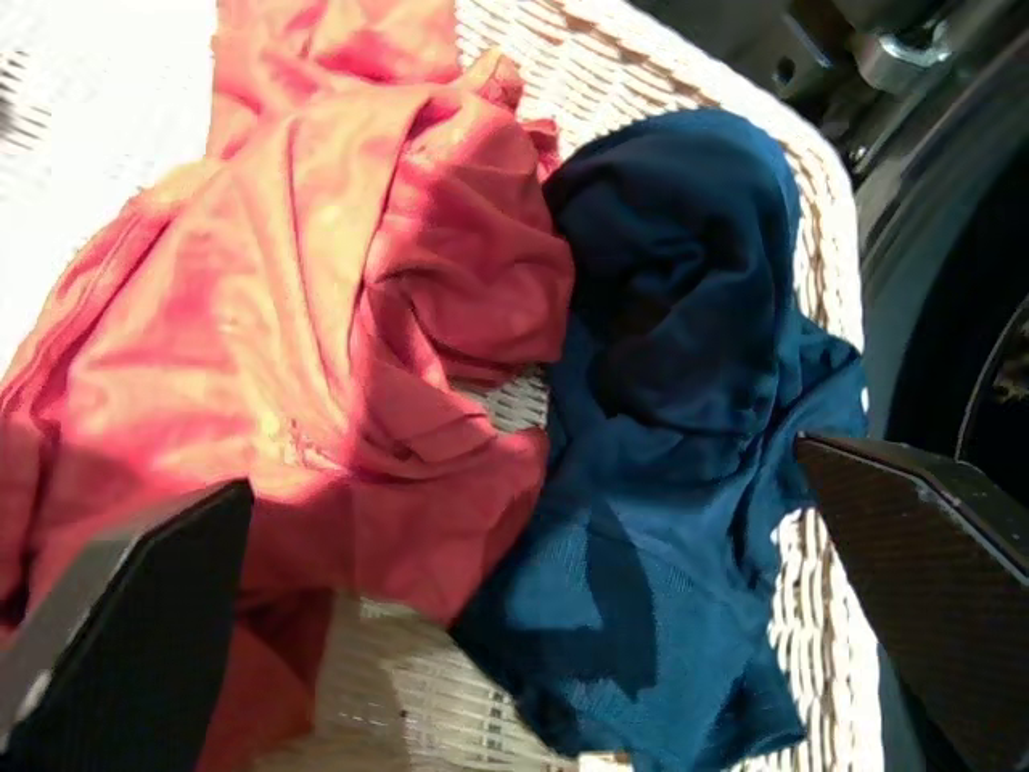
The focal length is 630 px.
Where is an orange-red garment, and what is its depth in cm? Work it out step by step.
Location: (274, 322)
Edge pixels: (90, 244), (531, 505)
Apparent size = √((531 - 90)² + (505 - 244)²) = 512 px
Physical size ≈ 15.8 cm
Distance = focal length × physical size / apparent size = 630 × 15.8 / 512 = 19.4 cm
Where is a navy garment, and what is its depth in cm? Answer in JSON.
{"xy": [619, 623], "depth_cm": 21.1}
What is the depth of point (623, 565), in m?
0.216
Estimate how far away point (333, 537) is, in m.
0.193
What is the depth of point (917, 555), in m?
0.074
